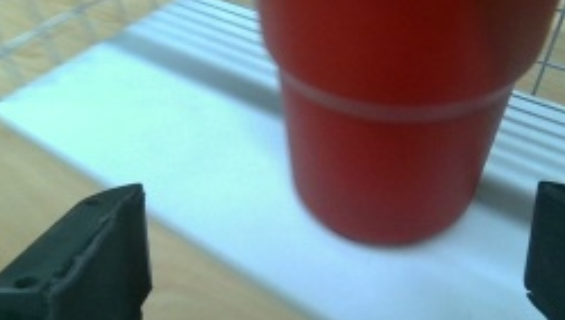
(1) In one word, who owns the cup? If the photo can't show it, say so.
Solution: Unknown
(2) The red cup at column 402, row 60 is it farther from camera than the point at column 166, row 12? Return a boolean.
Solution: False
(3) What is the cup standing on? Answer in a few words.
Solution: A flat white surface
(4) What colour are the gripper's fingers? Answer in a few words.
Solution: Black or dark grey
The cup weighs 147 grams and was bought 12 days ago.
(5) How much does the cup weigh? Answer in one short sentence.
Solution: The cup weighs 147 grams.
